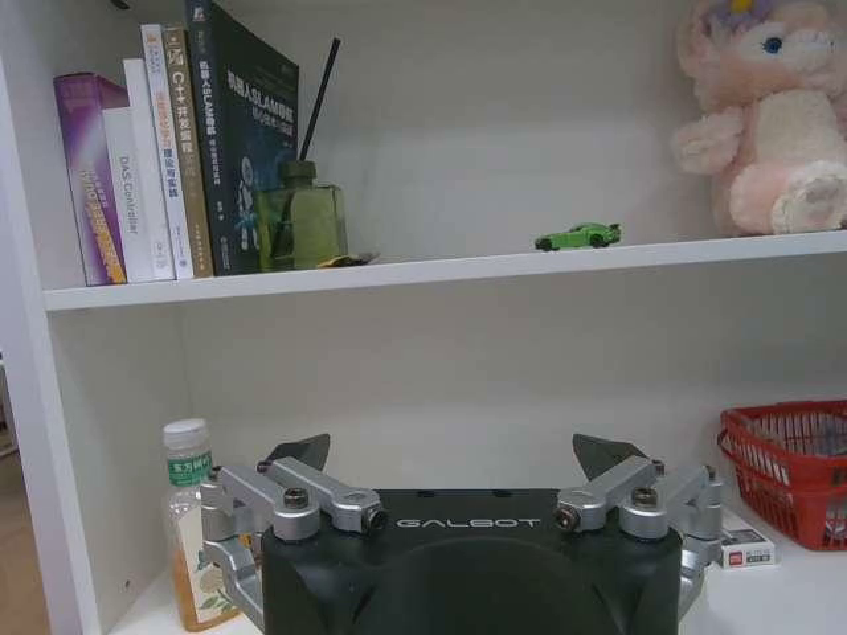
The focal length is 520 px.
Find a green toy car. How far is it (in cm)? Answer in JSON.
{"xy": [579, 237], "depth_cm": 49.7}
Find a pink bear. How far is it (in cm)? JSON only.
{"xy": [766, 111], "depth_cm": 54.6}
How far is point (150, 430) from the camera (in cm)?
62.1
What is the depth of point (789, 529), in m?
0.589
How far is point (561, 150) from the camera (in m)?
0.668
